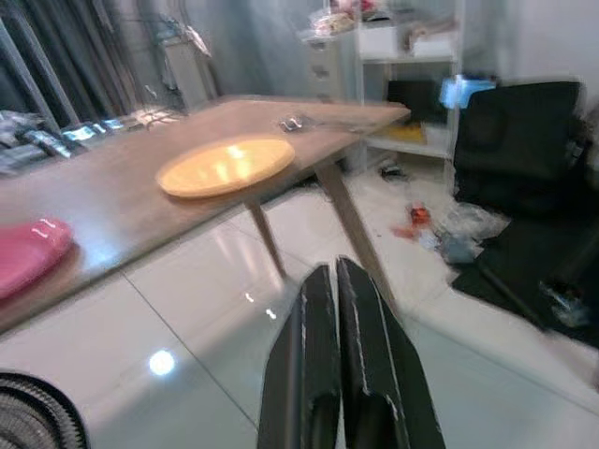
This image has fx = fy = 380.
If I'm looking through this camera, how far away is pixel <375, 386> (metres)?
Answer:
Approx. 0.066 metres.
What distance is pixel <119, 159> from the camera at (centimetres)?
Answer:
Approx. 81.3 centimetres.
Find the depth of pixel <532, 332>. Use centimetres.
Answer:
Approx. 101.0 centimetres.
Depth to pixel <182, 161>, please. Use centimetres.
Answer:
Approx. 64.9 centimetres.
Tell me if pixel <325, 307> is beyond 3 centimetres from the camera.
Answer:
Yes.
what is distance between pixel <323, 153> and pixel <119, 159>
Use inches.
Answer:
Approx. 18.9 inches.
